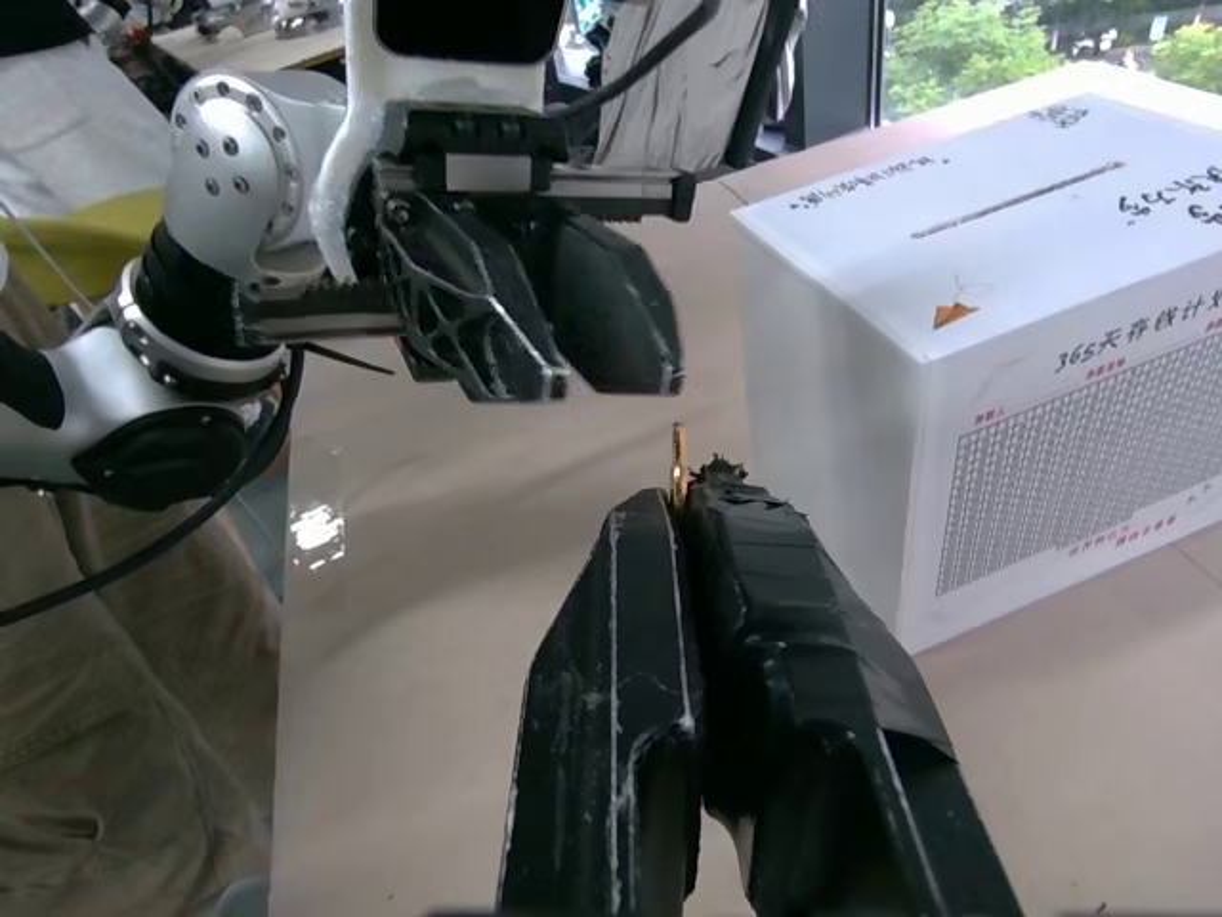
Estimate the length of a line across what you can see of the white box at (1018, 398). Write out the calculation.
Physical size ≈ 18.6 cm
Opposite edges: (935, 146), (1079, 579)
Size in pixels = √((1079 - 935)² + (579 - 146)²) = 456 px
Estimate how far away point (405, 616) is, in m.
0.331
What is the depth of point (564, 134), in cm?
18.2
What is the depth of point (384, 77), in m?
0.175
